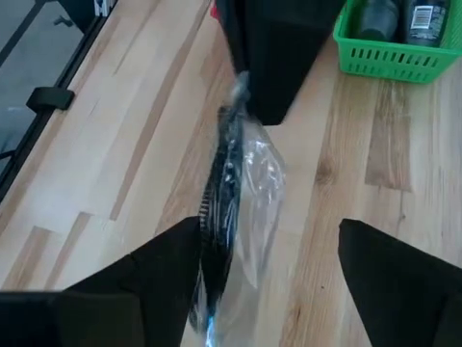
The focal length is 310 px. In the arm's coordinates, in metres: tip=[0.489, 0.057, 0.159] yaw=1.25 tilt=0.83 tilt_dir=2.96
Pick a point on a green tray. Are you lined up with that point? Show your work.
Green tray: at (407, 63)
Spot straight below the gripper: (284, 285)
Offset right in the image ~ 0.125 m
Offset up in the image ~ 0.185 m
Image right, in the arm's axes = (cos(yaw), sin(yaw)) = (cos(1.25), sin(1.25)) = (0.315, 0.949)
Image up, in the arm's axes = (-sin(yaw), cos(yaw)) = (-0.949, 0.315)
Move = offset right * image right + offset up * image up = 0.125 * (0.315, 0.949) + 0.185 * (-0.949, 0.315) = (-0.136, 0.177) m
New position = tip + move = (0.489, 0.057) + (-0.136, 0.177) = (0.353, 0.234) m
Distance to move = sqrt((-0.136)**2 + 0.177**2) = 0.223 m
Lined up (within 0.02 m)? 0.223 >= 0.02, so no
